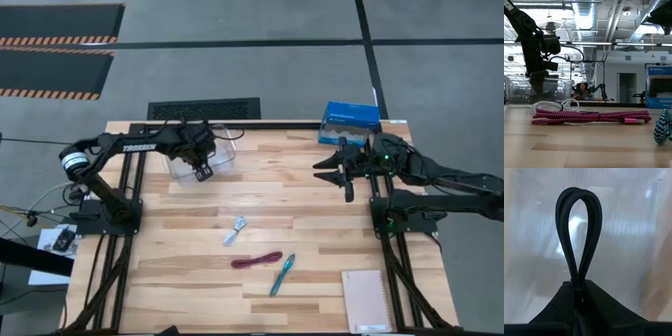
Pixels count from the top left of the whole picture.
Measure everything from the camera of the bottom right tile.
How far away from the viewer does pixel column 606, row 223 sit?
About 14.6 centimetres.
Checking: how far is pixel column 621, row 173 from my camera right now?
About 14.5 centimetres.
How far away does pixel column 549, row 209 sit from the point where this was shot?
About 14.5 centimetres.
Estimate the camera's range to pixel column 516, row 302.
About 14.9 centimetres.
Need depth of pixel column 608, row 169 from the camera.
About 14.4 centimetres.
